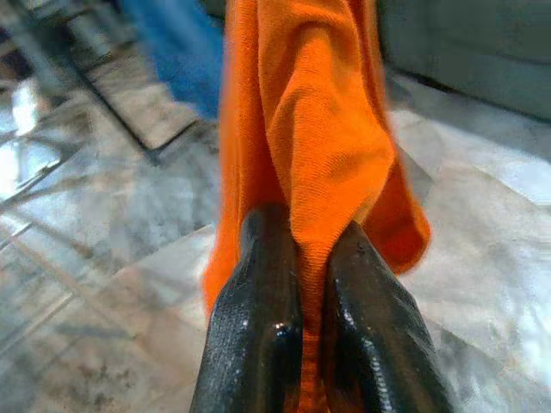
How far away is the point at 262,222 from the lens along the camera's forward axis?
0.239 feet

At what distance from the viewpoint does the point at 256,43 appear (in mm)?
90

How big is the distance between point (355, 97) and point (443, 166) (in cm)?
100.4

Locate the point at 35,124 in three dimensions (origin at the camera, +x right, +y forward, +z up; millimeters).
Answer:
(-826, 1179, 277)

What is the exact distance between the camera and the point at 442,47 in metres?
0.966

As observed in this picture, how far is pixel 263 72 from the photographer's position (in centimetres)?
8.3

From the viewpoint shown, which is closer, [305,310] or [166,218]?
[305,310]

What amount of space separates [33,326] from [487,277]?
118.3cm

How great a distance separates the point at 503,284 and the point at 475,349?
0.560 ft

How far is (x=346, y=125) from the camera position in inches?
3.07

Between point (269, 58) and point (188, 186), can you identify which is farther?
point (188, 186)

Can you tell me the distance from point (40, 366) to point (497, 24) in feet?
4.645

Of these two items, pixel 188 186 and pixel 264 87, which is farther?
pixel 188 186

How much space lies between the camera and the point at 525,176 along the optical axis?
92.2 centimetres

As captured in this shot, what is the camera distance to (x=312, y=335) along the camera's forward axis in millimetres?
68

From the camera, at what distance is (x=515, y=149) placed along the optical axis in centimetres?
97.1

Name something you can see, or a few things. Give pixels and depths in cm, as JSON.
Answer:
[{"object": "orange cloth", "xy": [302, 130], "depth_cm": 7.4}]

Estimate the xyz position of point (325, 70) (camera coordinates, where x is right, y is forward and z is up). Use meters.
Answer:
(0.011, 0.078, 0.030)
